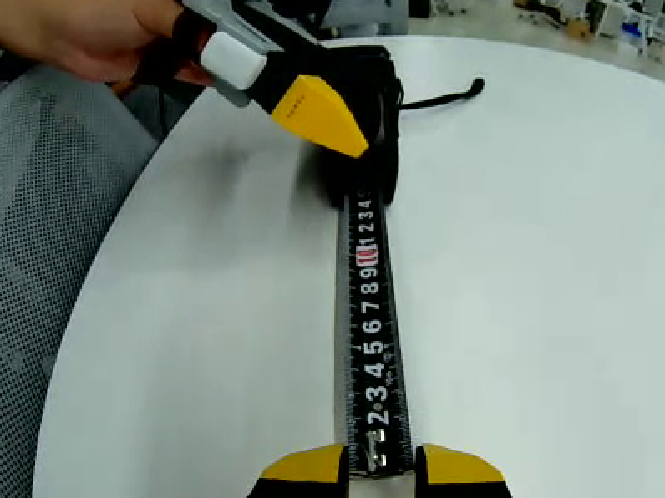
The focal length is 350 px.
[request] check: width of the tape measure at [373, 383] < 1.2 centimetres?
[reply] no
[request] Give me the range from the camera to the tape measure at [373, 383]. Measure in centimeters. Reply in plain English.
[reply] From the viewpoint of this photo, the tape measure at [373, 383] is 12.3 centimetres away.
